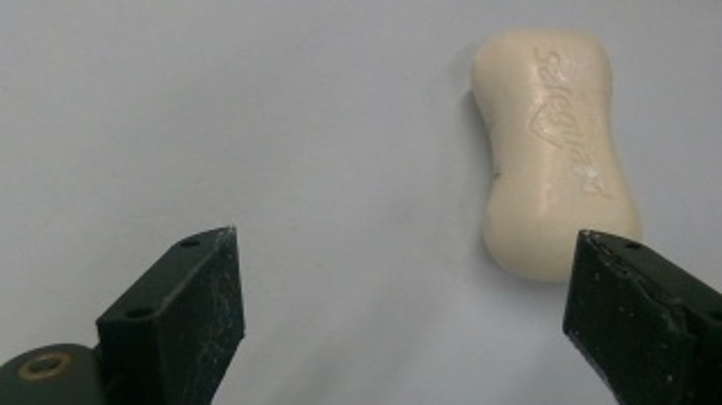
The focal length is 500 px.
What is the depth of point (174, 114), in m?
0.184
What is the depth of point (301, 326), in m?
0.165
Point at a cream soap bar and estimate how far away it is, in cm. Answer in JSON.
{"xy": [554, 146], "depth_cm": 15.7}
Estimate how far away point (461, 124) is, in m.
0.193
